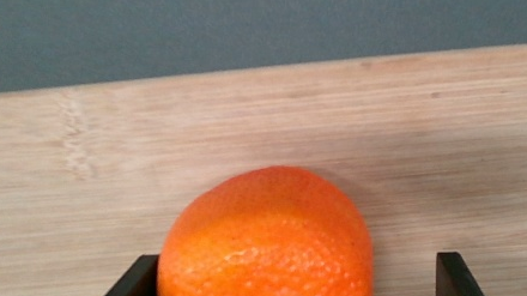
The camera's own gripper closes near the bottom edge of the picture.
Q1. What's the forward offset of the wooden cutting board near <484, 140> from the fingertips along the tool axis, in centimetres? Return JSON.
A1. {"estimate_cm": 0.9}

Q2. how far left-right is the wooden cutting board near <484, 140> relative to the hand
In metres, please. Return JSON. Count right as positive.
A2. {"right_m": 0.066}

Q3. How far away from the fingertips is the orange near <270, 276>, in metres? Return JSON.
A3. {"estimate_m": 0.050}

